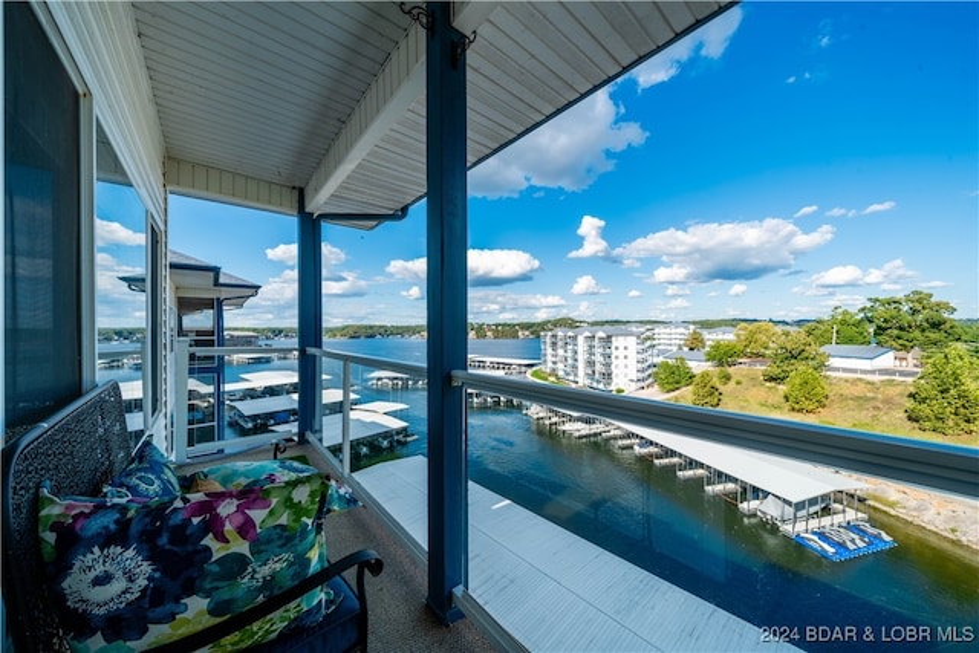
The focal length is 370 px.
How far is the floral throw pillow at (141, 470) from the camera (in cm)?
129.0
